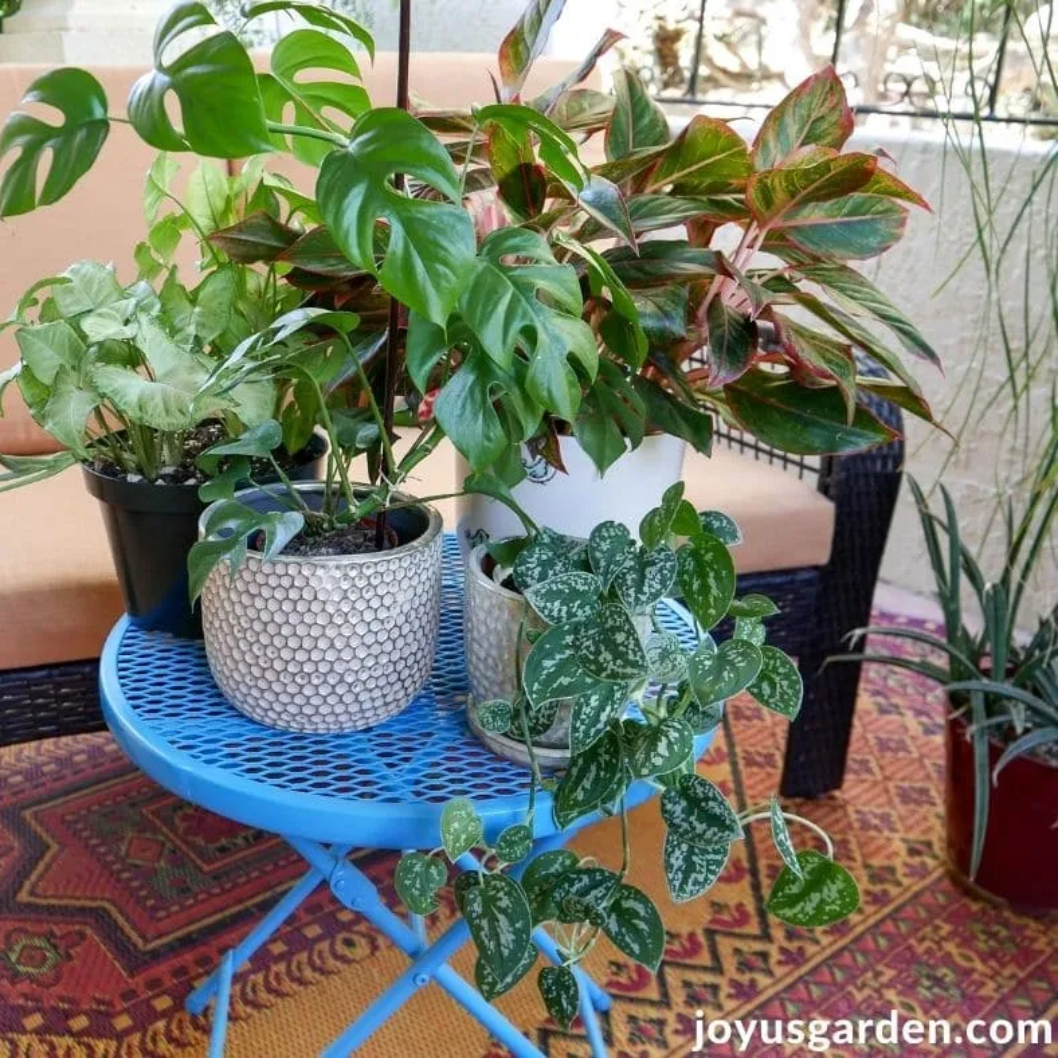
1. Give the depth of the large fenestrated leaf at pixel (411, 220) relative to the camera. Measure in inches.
39.9 inches.
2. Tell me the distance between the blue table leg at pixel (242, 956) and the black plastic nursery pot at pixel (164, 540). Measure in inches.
16.9 inches.
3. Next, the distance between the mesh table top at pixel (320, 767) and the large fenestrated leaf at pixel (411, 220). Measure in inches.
16.4 inches.
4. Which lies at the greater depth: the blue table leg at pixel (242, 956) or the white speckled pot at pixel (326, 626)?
The blue table leg.
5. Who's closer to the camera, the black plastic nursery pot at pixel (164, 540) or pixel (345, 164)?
Pixel (345, 164).
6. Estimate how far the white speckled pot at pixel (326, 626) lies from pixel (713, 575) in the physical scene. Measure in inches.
10.7 inches.
